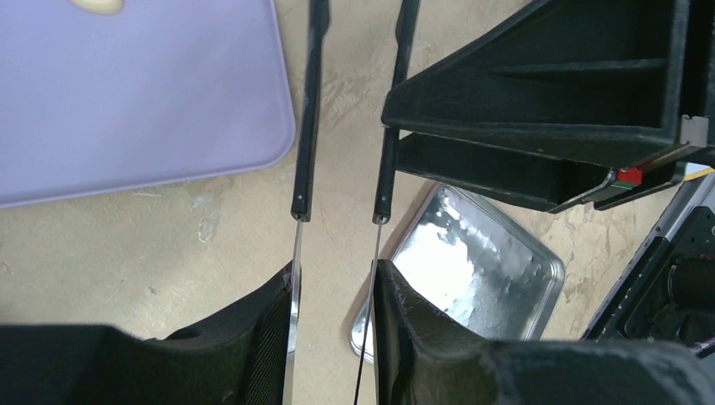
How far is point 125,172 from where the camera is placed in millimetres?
274

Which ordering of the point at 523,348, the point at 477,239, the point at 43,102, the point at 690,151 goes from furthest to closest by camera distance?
1. the point at 477,239
2. the point at 43,102
3. the point at 690,151
4. the point at 523,348

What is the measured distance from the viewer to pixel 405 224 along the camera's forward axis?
0.345 meters

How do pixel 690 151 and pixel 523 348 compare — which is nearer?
pixel 523 348

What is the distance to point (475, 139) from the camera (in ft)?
0.392

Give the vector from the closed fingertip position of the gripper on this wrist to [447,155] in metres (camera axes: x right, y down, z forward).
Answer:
(0.046, -0.048, 0.018)

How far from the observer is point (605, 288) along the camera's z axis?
0.419 m

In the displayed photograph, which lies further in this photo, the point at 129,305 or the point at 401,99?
the point at 129,305

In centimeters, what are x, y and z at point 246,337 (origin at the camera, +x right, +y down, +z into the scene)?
(-2.3, 2.6, 7.2)

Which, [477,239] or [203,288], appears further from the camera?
[477,239]

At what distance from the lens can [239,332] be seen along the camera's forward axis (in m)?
0.074

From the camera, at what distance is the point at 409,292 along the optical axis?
0.111 m

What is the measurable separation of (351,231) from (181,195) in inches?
5.67

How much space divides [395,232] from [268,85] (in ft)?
0.562

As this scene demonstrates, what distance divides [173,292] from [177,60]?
184mm

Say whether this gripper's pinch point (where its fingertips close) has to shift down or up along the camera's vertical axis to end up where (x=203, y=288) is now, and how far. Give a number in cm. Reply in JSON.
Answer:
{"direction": "down", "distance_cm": 4.2}

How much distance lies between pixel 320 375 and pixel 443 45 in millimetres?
333

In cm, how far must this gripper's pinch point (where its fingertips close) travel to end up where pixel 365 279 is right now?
19.0

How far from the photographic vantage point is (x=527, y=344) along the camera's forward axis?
0.035m

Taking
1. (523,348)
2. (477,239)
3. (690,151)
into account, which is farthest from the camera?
(477,239)

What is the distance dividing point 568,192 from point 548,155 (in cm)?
4.9

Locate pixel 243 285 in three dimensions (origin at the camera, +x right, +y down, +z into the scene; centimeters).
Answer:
(-10.0, 6.6, 30.2)

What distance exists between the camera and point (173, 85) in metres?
0.284

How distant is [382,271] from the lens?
13.3 centimetres

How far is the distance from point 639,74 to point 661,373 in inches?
3.93

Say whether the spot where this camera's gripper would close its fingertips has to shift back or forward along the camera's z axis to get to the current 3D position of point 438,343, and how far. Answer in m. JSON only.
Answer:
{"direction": "back", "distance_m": 0.076}

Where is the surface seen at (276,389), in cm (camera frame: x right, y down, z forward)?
(-2.4, 5.1, 10.0)
